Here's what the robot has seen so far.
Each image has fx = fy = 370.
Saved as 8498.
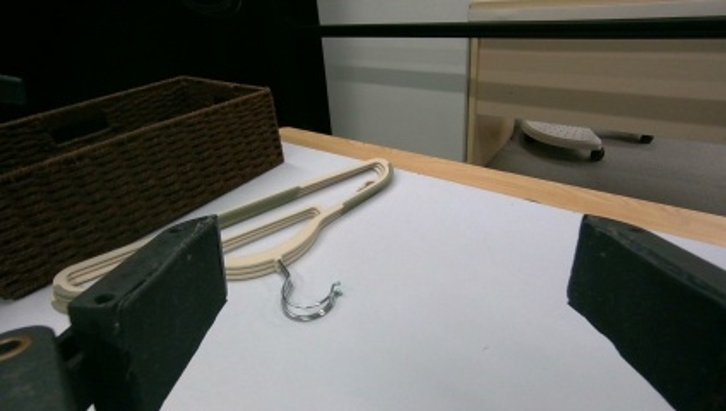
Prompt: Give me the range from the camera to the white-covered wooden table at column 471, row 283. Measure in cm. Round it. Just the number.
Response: 34

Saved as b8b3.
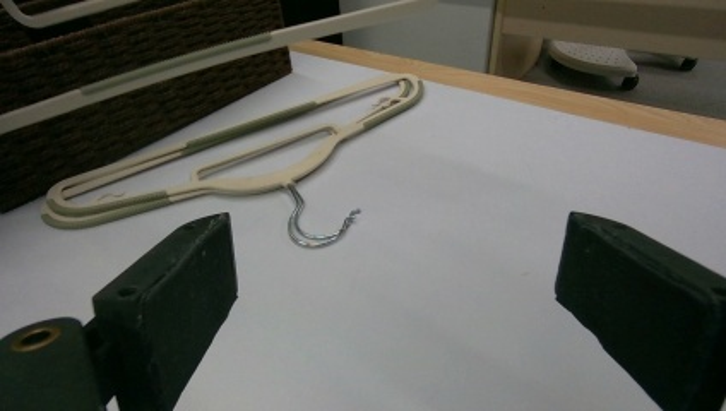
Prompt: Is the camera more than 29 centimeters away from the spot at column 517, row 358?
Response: Nope.

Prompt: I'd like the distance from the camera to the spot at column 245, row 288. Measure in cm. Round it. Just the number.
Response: 26

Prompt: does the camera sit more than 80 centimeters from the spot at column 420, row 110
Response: Nope.

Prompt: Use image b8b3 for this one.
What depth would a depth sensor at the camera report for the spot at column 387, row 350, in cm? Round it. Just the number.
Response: 22

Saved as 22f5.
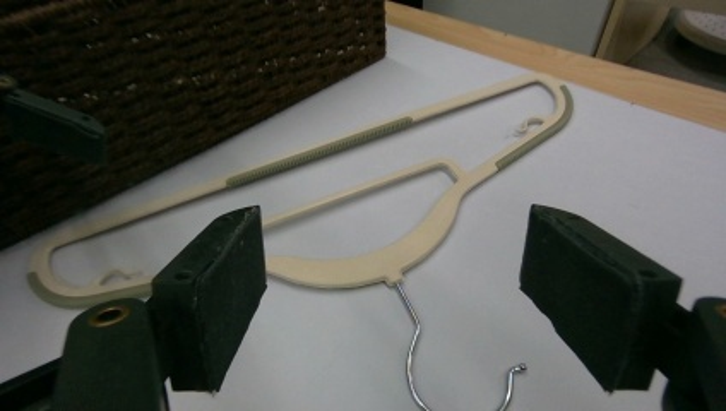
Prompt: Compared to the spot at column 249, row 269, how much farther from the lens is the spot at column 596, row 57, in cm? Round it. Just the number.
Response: 115

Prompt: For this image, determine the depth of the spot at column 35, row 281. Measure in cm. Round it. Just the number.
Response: 23

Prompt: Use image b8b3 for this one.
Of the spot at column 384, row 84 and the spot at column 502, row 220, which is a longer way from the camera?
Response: spot at column 384, row 84

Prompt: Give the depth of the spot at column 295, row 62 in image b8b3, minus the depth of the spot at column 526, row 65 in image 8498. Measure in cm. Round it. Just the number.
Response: -78

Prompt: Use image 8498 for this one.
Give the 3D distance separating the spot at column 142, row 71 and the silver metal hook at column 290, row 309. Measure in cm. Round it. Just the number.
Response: 97

